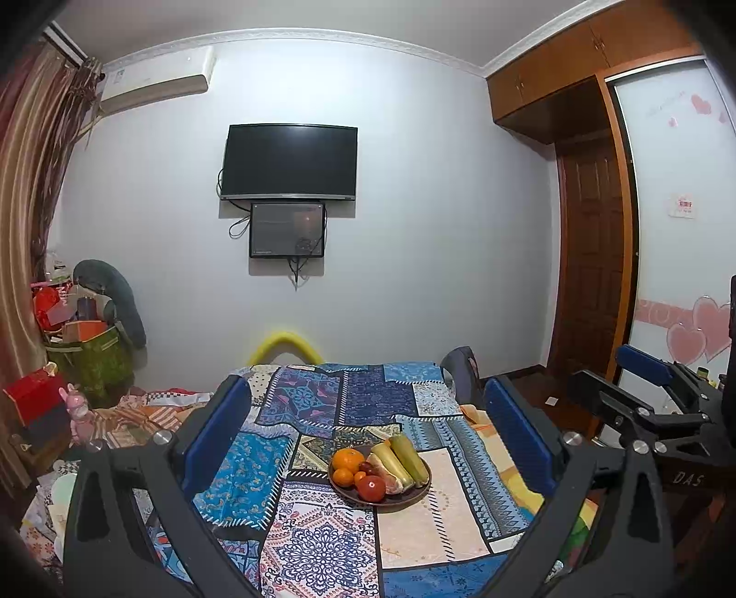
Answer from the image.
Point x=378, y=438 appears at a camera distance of 0.60 m.
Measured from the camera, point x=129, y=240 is 1.19 m away.
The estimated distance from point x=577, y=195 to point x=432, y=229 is 1.33 m.
